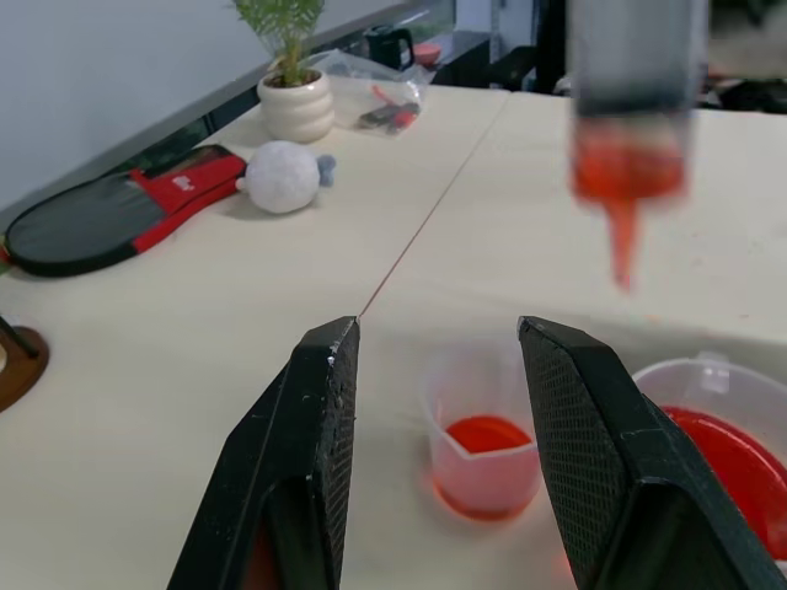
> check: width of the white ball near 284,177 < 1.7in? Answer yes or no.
no
